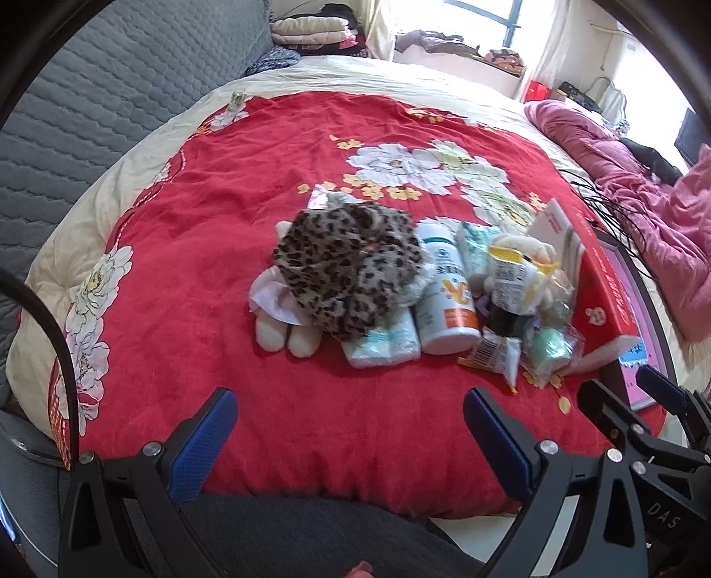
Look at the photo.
**Question:** For this image, determine the depth of the plush toy at pixel [289, 333]. Measure in mm. A rough figure will do.
**Answer:** 195 millimeters

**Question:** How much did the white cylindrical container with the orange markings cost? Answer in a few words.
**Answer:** Can't tell from the photo.

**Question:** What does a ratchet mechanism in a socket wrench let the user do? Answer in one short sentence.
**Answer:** It lets the user keep turning a fastener one way by swinging the handle back and forth without removing the socket.

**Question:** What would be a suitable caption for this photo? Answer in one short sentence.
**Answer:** A robotic gripper faces a jumble of plush toys and packages on a red floral bedspread.

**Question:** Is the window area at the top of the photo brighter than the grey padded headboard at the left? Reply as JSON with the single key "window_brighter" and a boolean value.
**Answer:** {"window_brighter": true}

